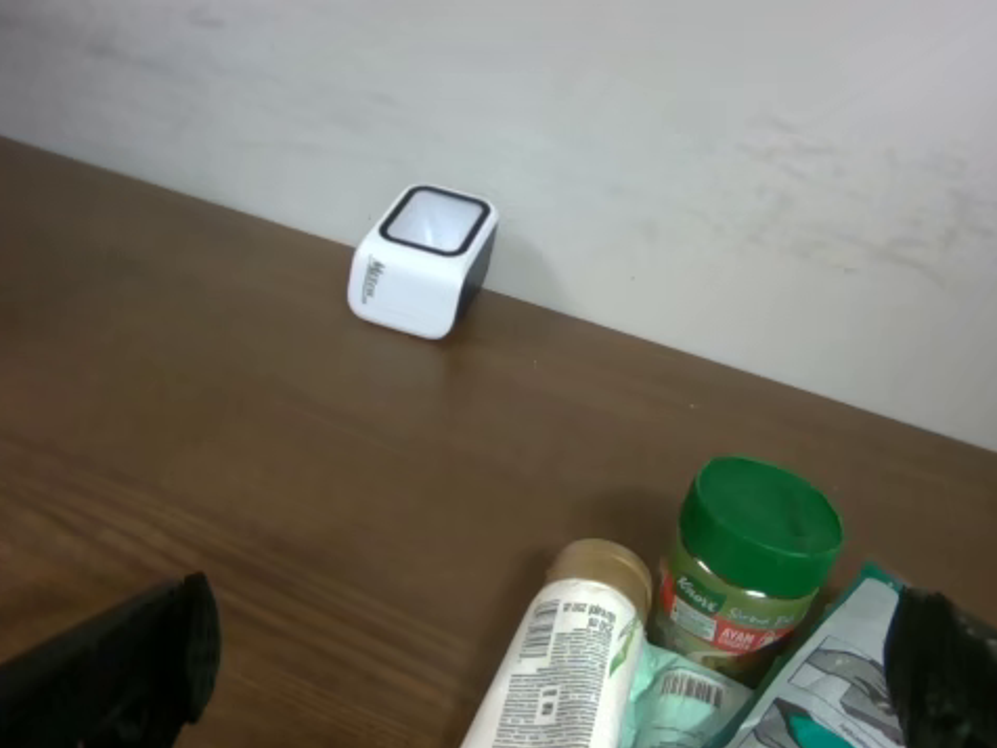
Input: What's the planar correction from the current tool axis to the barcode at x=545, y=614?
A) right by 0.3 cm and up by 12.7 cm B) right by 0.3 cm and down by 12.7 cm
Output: B) right by 0.3 cm and down by 12.7 cm
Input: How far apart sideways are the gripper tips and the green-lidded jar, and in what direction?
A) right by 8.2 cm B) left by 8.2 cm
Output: A) right by 8.2 cm
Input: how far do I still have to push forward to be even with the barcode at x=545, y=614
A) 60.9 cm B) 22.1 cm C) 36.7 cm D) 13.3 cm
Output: D) 13.3 cm
